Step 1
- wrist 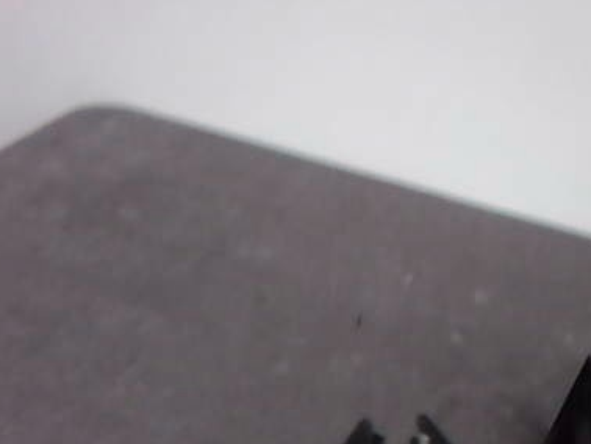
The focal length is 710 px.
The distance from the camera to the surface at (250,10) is 748 mm.
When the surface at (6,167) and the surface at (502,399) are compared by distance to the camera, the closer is the surface at (502,399).
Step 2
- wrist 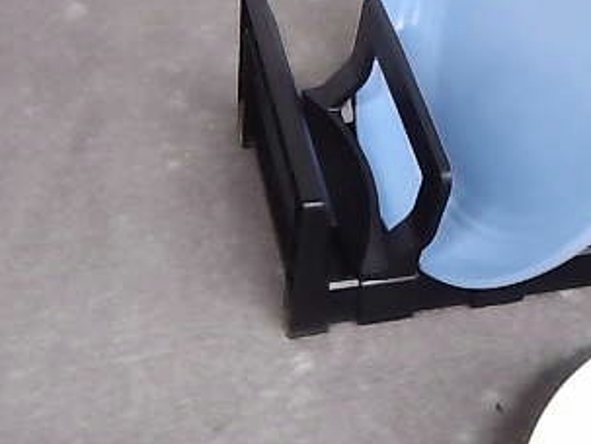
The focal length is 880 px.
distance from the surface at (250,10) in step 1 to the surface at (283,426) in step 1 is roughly 465 mm
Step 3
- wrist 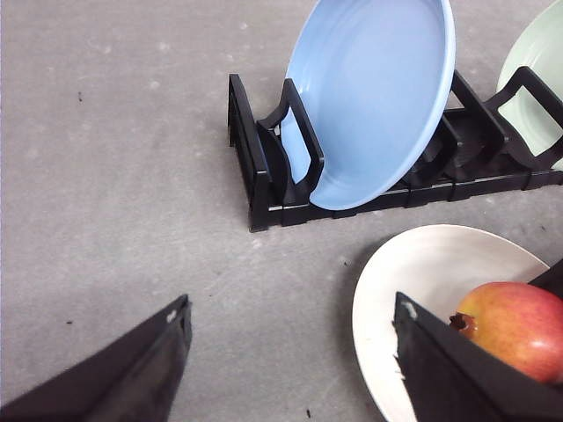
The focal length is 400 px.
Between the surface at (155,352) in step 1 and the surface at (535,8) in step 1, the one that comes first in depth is the surface at (155,352) in step 1.
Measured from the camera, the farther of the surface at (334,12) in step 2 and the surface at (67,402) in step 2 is the surface at (334,12) in step 2.
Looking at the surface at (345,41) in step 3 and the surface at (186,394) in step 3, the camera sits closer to the surface at (186,394) in step 3.
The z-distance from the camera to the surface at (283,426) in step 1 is 430 mm.
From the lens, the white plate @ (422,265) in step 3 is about 349 mm away.
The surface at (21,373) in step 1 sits 440 mm from the camera.
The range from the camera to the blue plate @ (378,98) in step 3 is 331 mm.
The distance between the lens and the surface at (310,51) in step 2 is 472 mm.
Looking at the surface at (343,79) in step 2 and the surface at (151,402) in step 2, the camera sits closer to the surface at (151,402) in step 2.
